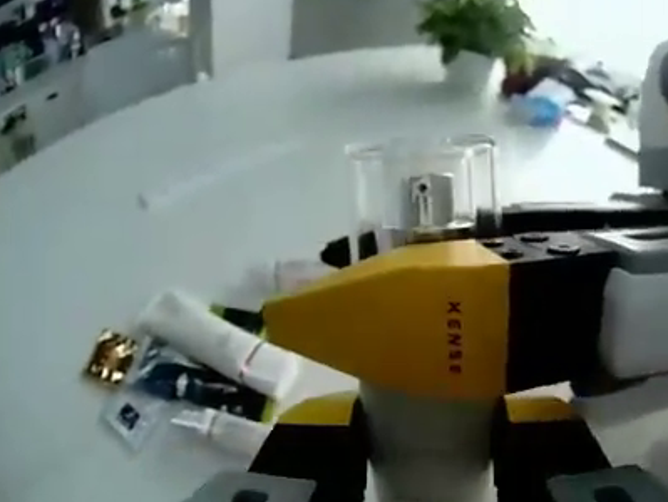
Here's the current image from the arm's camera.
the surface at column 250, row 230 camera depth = 0.456 m
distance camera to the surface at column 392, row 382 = 0.064 m
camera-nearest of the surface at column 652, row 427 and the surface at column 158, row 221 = the surface at column 652, row 427
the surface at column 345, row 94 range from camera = 0.839 m
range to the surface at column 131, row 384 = 0.295 m
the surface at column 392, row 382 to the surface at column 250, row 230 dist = 0.413 m
